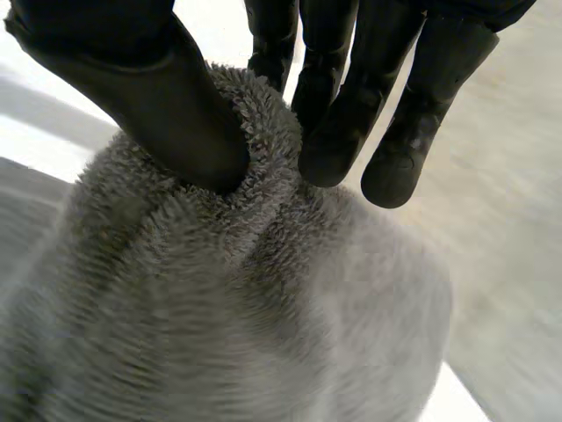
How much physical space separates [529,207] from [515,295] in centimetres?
14.8

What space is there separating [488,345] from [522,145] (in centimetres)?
34.6

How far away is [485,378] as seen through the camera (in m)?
0.547

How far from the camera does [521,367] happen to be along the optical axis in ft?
1.714

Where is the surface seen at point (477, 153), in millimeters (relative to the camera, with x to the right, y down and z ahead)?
(372, -102, 641)

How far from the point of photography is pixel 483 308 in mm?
573

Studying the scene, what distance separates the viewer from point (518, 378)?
0.521 metres

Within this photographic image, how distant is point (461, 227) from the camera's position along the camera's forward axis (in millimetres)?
627

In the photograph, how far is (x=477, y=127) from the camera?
2.145ft

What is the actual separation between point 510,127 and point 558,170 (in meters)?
0.109

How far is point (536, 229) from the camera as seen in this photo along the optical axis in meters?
0.555

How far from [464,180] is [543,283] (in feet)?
0.694

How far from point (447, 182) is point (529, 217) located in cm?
14.7

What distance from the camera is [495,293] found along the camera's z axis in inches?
22.35

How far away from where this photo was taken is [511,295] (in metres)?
0.553

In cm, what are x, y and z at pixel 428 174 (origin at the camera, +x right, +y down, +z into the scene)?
(30.1, -6.7, 69.1)

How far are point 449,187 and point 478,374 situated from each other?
326 mm

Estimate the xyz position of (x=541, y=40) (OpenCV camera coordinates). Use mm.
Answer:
(477, -304, 622)
